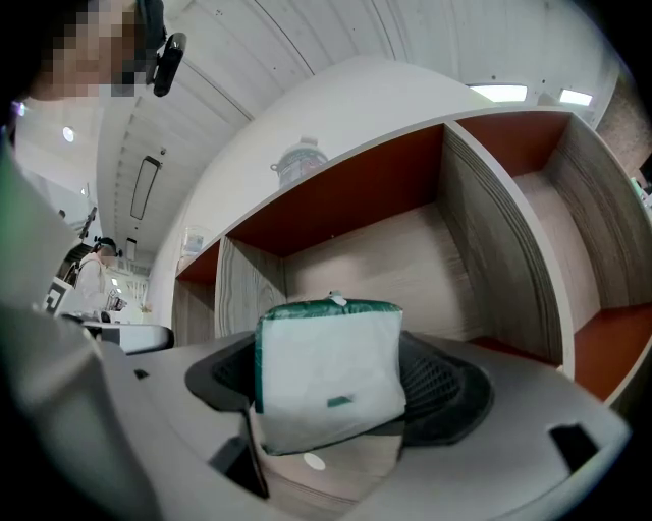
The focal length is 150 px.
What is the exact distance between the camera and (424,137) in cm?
10.9

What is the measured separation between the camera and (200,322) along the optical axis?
14.08 inches

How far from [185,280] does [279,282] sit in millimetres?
320

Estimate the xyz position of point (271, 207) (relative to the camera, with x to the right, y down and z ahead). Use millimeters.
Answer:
(-69, -65, 177)

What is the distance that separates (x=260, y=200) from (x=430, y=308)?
504 millimetres

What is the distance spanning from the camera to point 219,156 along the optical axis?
118.3 centimetres

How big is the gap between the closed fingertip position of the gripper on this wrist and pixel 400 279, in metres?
0.151

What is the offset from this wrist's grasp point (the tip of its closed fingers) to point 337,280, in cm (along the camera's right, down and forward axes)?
(2.4, -1.9, 14.4)

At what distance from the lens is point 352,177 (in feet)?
0.506

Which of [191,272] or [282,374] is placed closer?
[282,374]

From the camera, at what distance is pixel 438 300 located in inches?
6.85

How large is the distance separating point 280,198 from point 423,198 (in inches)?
7.78

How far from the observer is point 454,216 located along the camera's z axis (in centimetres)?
15.6

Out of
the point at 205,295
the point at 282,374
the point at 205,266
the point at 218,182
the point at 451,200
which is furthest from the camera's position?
the point at 218,182

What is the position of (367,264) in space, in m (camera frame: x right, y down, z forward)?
(0.062, 0.007, 0.234)

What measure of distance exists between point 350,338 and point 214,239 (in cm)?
27.2

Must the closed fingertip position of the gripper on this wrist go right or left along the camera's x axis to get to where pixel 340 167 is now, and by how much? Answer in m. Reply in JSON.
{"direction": "right", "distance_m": 0.020}

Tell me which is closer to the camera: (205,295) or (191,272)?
(191,272)

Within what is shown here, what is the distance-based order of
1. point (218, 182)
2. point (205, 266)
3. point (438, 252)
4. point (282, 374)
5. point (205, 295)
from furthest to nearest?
point (218, 182) → point (205, 295) → point (205, 266) → point (438, 252) → point (282, 374)

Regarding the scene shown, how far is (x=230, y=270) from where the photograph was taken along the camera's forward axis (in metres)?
0.201

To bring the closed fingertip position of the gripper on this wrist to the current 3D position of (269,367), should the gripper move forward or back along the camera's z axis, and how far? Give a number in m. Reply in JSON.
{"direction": "back", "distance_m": 0.052}

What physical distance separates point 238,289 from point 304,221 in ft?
0.453

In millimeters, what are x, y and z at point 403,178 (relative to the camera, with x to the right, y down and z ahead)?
(91, -97, 160)

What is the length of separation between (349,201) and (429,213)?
0.419 feet

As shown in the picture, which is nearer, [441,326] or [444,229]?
[441,326]

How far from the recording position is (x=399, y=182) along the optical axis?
165 mm

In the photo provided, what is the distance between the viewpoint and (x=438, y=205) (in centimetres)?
19.5
